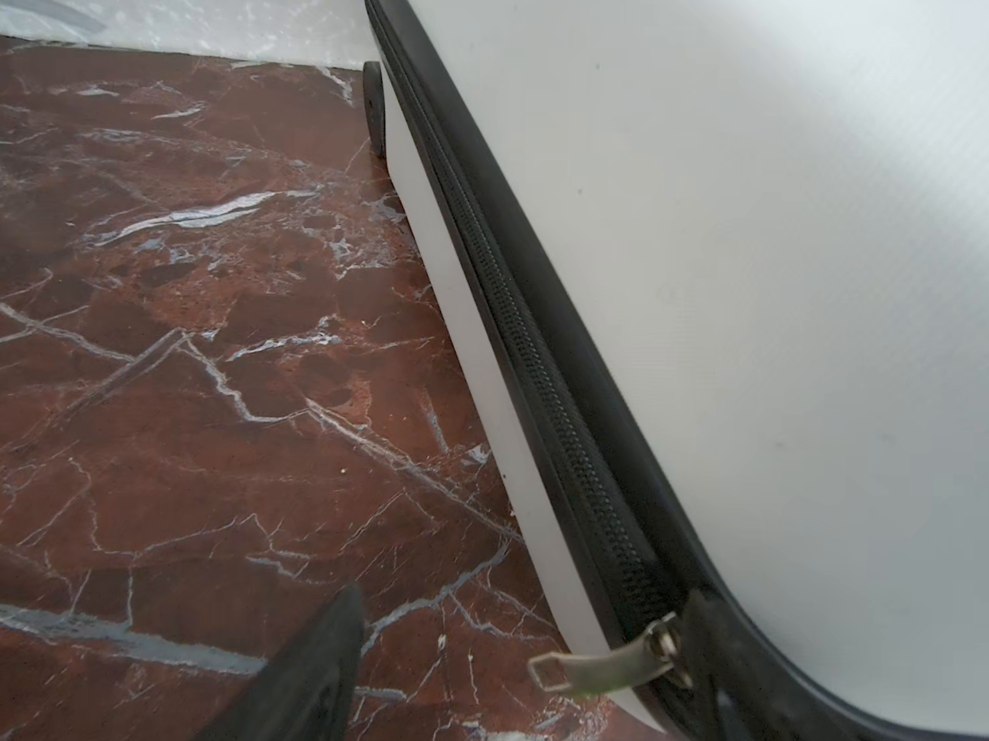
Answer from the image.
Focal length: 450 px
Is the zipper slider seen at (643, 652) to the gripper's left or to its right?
Should be right.
